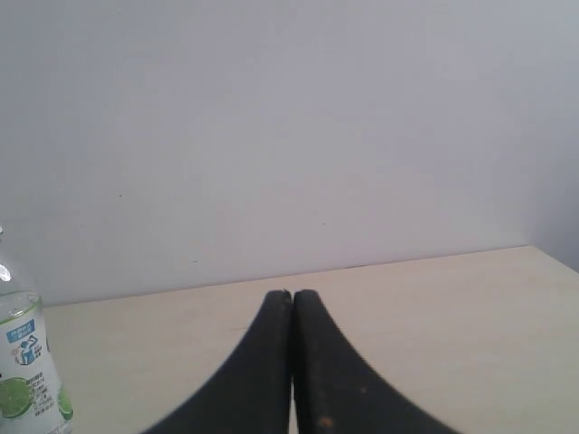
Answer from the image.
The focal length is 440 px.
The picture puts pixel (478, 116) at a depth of 25.2 inches.
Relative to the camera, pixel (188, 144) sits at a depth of 24.4 inches.
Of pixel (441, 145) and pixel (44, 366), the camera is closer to pixel (44, 366).
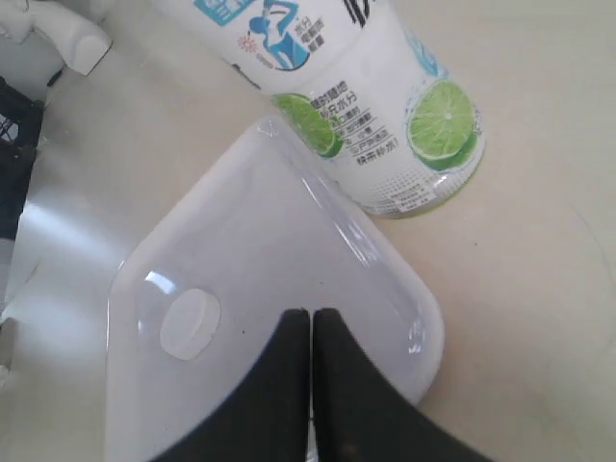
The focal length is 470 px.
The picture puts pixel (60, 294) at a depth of 18.2 inches.
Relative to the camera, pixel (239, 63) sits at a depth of 6.3 inches.
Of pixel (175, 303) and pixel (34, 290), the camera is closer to pixel (175, 303).
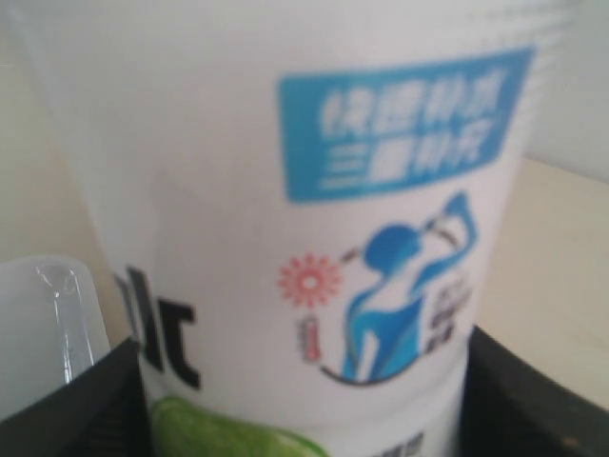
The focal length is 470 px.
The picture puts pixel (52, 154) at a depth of 13.9 inches.
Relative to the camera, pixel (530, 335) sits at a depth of 7.6 inches.
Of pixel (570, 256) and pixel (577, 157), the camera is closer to pixel (570, 256).
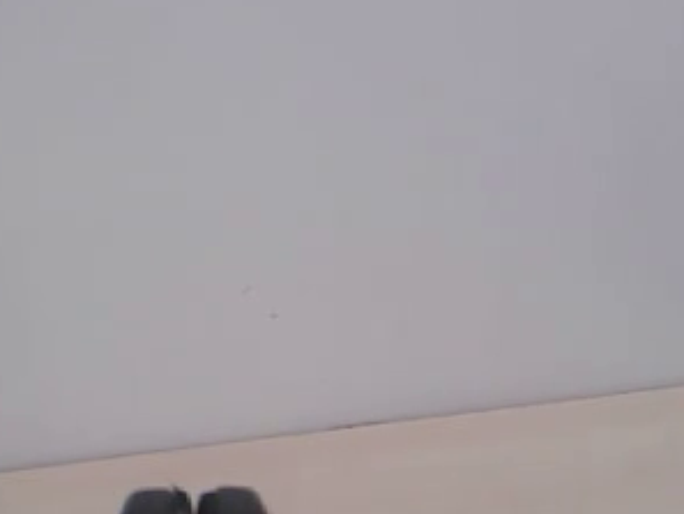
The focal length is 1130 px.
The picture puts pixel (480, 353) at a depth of 28.5 inches.
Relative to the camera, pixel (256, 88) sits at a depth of 24.8 inches.
